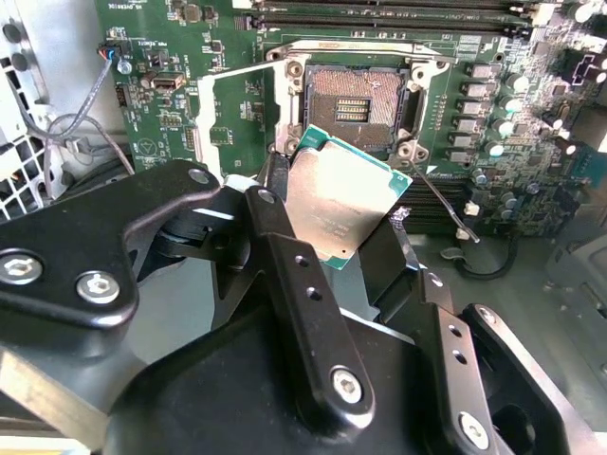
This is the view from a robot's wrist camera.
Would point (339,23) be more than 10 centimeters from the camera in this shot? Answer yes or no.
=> yes
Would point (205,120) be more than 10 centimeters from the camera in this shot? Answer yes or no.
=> yes
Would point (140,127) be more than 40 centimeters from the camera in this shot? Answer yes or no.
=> no
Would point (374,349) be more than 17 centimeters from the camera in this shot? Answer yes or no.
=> no
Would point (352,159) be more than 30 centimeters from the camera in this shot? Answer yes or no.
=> no
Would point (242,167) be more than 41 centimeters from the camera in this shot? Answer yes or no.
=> no
